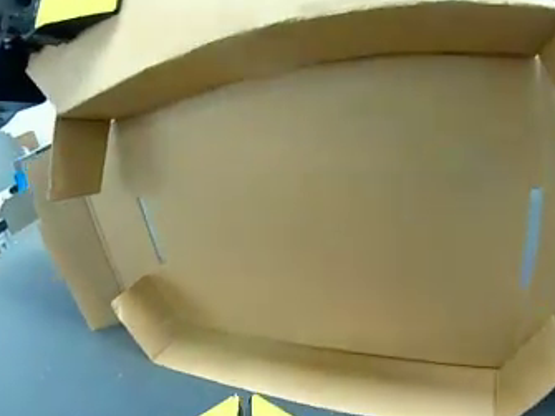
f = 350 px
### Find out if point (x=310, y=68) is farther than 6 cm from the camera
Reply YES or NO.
YES

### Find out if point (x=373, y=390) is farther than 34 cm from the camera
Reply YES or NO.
NO

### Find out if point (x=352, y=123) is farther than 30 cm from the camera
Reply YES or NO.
NO

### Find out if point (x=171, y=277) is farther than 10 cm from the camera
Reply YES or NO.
YES

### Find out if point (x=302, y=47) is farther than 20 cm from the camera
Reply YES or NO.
NO

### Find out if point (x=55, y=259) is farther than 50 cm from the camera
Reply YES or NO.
NO

